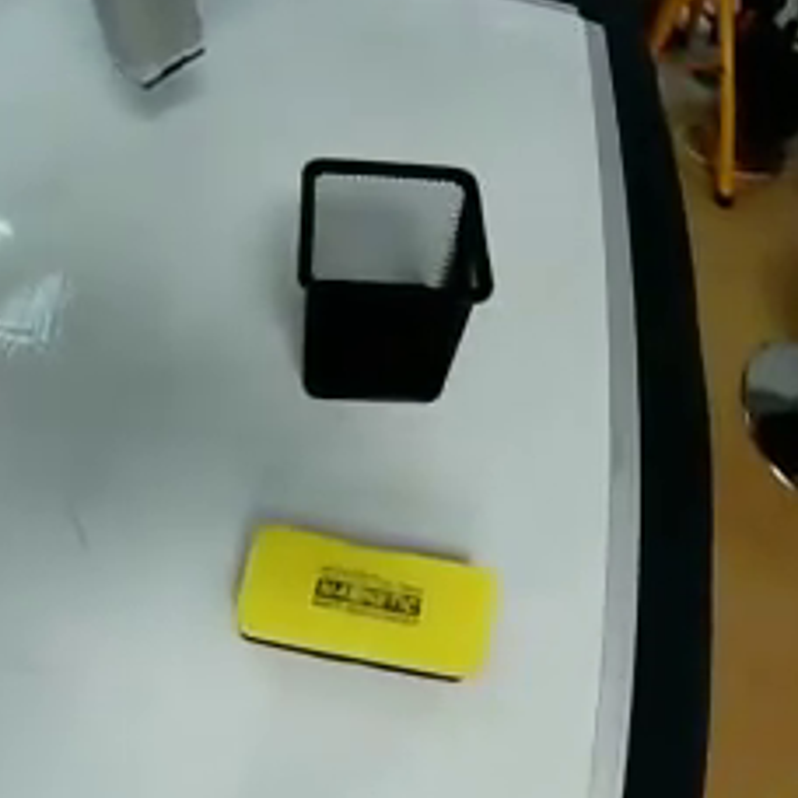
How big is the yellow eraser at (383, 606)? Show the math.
Physical span ≈ 10.9 cm
Opposite edges: (241, 578), (489, 628)
Apparent span = sqrt((489 - 241)^2 + (628 - 578)^2) = 253 px
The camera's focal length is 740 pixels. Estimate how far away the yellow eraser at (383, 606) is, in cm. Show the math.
Depth = focal length * physical span / apparent span = 740 * 10.9 / 253 = 31.9 cm
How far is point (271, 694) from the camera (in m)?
0.322
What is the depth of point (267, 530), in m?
0.324
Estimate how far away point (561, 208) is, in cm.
44.0
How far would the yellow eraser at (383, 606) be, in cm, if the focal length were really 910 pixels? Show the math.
Depth = focal length * physical span / apparent span = 910 * 10.9 / 253 = 39.2 cm
